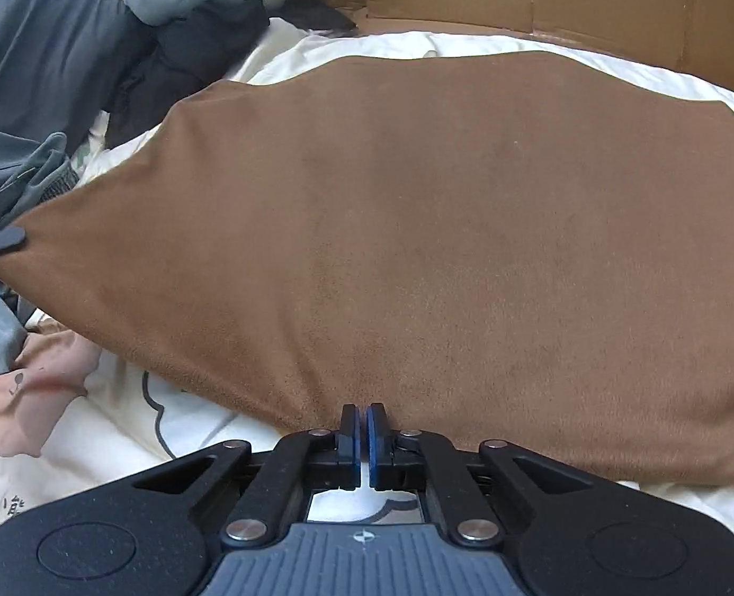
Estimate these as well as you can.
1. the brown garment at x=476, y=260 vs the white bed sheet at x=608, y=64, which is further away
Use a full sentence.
Of the brown garment at x=476, y=260 and the white bed sheet at x=608, y=64, the more remote from the camera is the white bed sheet.
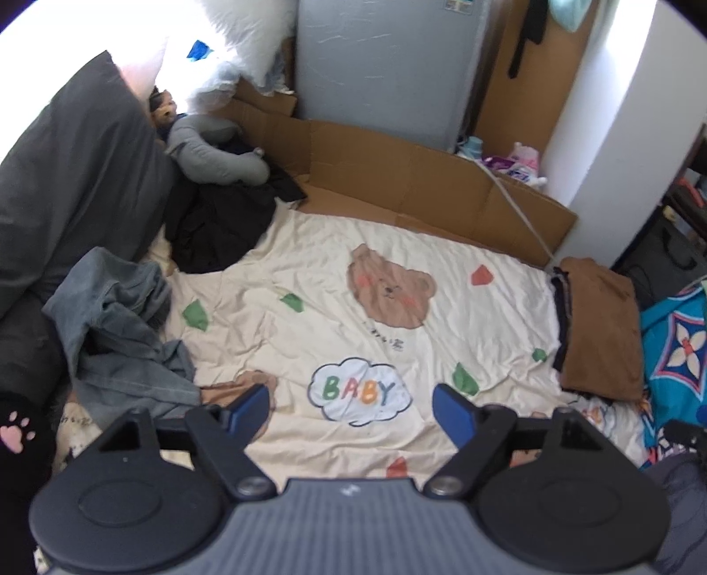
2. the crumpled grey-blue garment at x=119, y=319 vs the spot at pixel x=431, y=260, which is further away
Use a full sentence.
Of the crumpled grey-blue garment at x=119, y=319 and the spot at pixel x=431, y=260, the more remote from the camera is the spot at pixel x=431, y=260.
